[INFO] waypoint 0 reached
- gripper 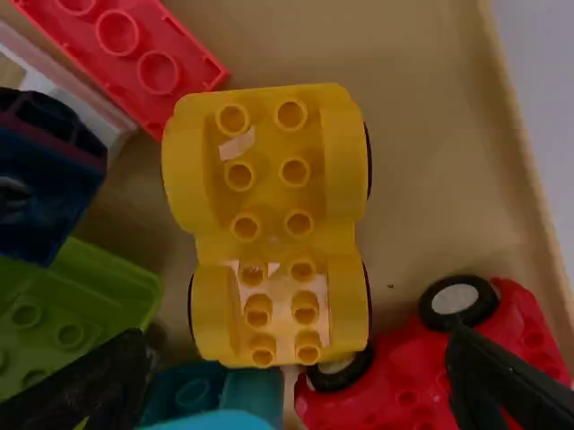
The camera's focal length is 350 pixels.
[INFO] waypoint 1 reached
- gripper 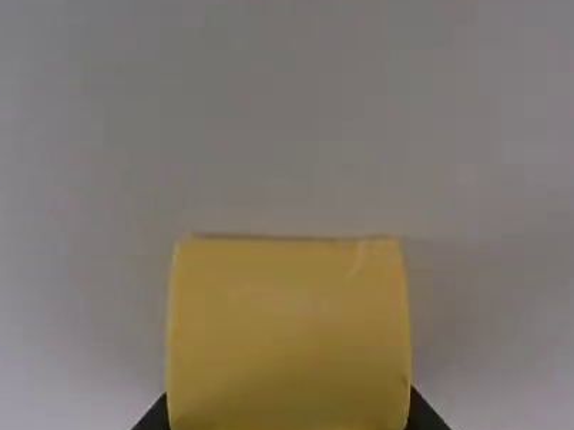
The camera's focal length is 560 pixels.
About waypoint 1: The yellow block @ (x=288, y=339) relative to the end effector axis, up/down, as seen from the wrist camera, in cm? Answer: 2.6 cm up
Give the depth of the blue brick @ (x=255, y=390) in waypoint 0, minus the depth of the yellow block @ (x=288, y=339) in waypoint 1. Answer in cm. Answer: 5.4 cm
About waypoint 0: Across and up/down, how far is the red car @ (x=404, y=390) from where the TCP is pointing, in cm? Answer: 3.8 cm right / 3.5 cm down
